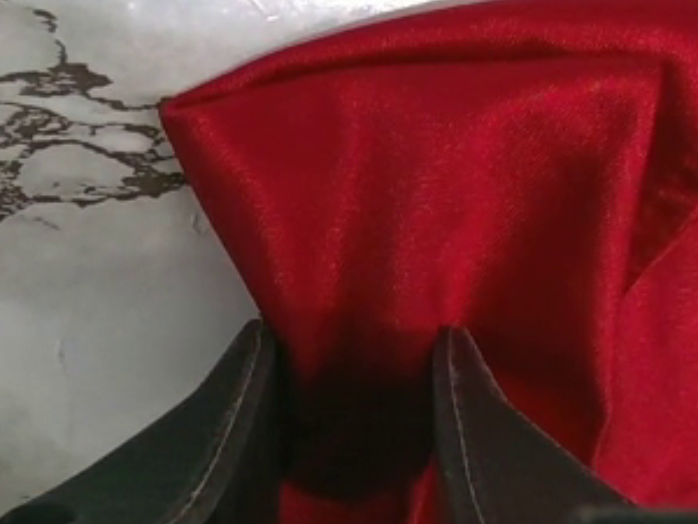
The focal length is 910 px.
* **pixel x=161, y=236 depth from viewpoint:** 5.6 inches
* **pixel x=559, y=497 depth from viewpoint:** 3.1 inches
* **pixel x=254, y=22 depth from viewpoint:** 5.4 inches
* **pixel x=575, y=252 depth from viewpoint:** 6.4 inches
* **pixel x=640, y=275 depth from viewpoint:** 7.0 inches
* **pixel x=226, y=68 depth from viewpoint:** 5.4 inches
